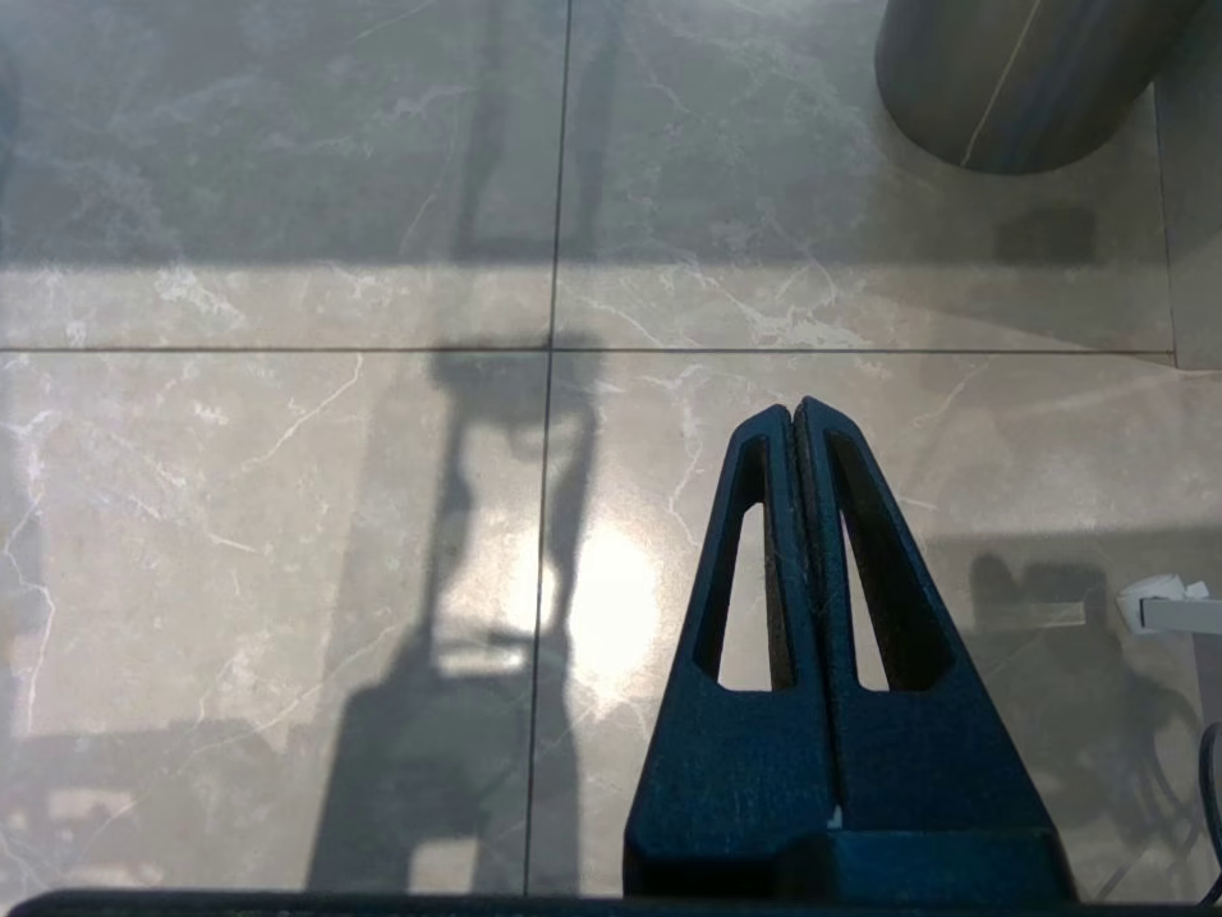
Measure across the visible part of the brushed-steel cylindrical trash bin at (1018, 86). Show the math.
True size ~ 19.6 cm
Edge pixels: (880, 86), (1144, 86)
Size in the image = 1144 - 880 = 264 px
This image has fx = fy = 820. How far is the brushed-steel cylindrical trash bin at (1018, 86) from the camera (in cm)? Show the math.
Distance = focal length * true size / size in the image = 820 * 19.6 / 264 = 60.9 cm
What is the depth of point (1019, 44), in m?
0.534
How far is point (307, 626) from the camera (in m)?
0.638
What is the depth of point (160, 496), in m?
0.659
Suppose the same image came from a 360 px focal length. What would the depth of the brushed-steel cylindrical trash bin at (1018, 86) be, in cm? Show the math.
Distance = focal length * true size / size in the image = 360 * 19.6 / 264 = 26.7 cm
